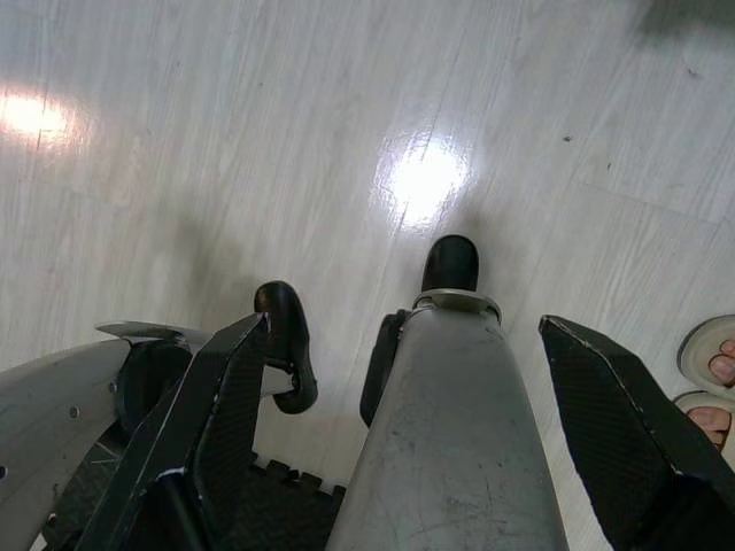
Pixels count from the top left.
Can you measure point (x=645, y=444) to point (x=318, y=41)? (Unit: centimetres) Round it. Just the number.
63
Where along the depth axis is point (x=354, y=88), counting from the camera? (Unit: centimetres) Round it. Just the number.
60
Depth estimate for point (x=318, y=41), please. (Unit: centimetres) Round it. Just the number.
60
